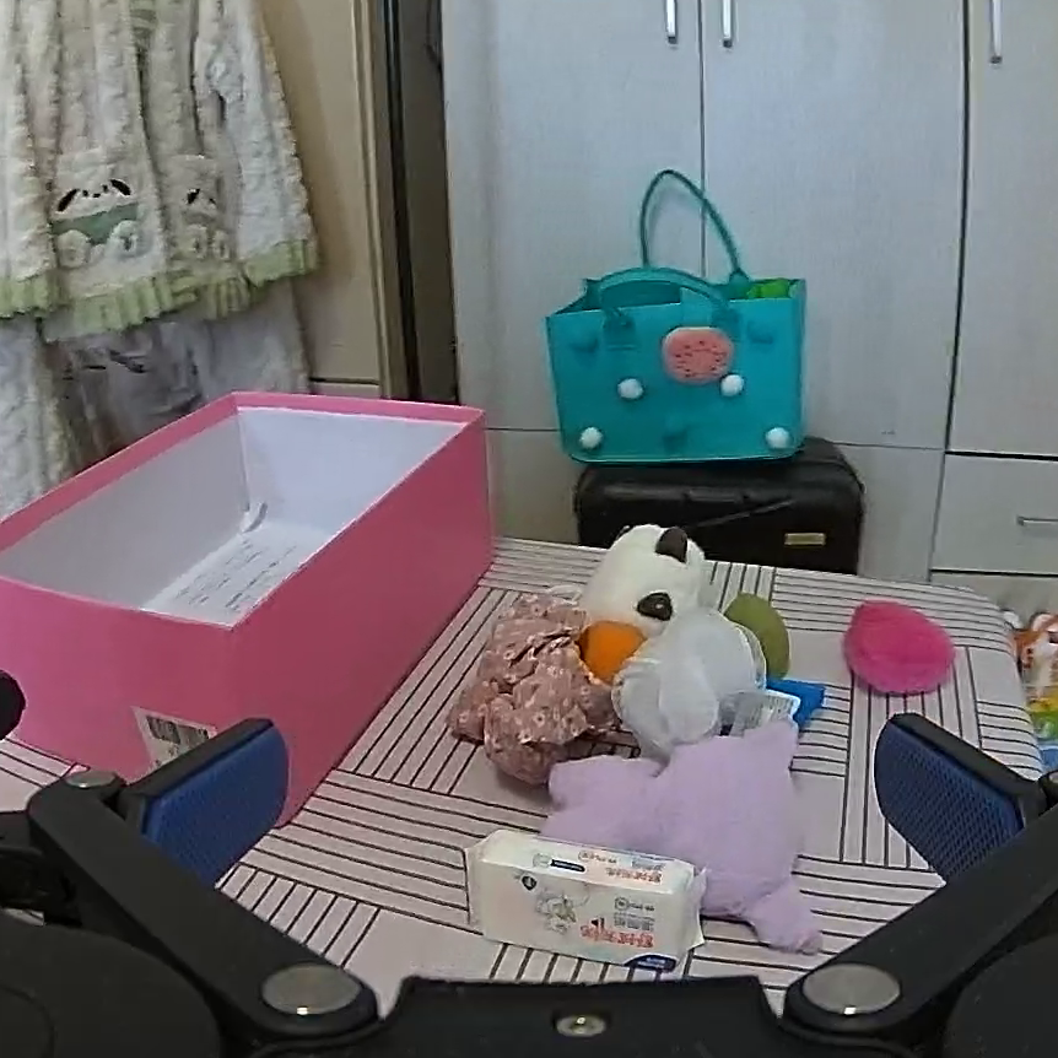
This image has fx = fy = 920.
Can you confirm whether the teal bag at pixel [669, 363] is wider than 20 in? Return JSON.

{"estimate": false}

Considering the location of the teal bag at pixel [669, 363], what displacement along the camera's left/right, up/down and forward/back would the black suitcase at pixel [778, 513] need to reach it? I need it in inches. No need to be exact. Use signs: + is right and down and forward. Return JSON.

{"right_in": -5, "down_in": -7, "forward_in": -1}

